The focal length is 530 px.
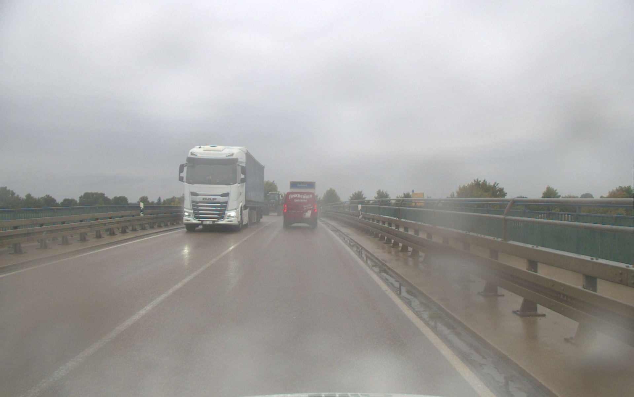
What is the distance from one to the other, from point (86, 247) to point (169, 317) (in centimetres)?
983

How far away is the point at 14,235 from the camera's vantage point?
12612 mm

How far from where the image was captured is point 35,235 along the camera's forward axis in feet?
44.4

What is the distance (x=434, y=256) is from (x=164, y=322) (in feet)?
23.4

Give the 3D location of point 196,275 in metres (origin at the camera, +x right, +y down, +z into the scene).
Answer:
(-2.40, 1.46, 10.18)

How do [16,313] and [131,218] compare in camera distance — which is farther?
[131,218]

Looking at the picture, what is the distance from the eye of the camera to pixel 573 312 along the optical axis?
507 cm

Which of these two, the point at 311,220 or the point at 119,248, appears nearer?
the point at 119,248

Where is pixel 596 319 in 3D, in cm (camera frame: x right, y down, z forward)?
(241, 104, 469)

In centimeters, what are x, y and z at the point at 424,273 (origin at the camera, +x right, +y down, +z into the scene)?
(194, 141, 1009)

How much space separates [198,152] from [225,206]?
280cm

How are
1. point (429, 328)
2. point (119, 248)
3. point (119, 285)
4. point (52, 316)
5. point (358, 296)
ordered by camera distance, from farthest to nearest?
point (119, 248) → point (119, 285) → point (358, 296) → point (52, 316) → point (429, 328)

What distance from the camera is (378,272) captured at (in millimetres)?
10902

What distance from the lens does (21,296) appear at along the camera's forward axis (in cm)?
791

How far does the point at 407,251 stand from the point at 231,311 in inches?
310

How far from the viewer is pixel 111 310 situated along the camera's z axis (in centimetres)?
692

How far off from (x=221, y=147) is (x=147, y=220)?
15.6ft

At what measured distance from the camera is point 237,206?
24546 mm

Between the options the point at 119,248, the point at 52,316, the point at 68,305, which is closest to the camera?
the point at 52,316

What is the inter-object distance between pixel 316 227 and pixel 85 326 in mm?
21860

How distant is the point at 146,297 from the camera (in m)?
7.88

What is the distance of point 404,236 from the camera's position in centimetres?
1370

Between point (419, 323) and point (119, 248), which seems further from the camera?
point (119, 248)
